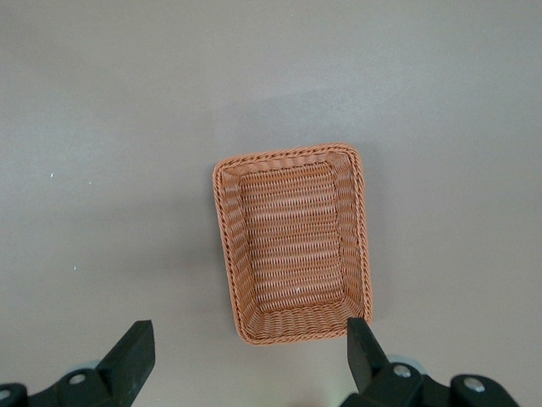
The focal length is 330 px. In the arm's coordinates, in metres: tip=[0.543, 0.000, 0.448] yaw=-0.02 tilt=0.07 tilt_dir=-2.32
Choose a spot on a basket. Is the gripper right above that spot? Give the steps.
Basket: at (290, 209)
Spot straight below the gripper: (276, 197)
Offset right in the picture ≈ 0.026 m
Offset up in the picture ≈ -0.023 m
Picture right, in the arm's axes = (cos(yaw), sin(yaw)) = (cos(-0.02), sin(-0.02)) = (1.000, -0.020)
Picture up, in the arm's axes = (-sin(yaw), cos(yaw)) = (0.020, 1.000)
Move = offset right · picture right + offset up · picture up = 0.026 · (1.000, -0.020) + (-0.023) · (0.020, 1.000) = (0.026, -0.024) m
Goal = tip + move = (0.543, 0.000) + (0.026, -0.024) = (0.569, -0.024) m
Distance to move = √(0.026² + (-0.024)²) = 0.035 m
Lined up (within 0.02 m)? 0.035 ≥ 0.02, so no
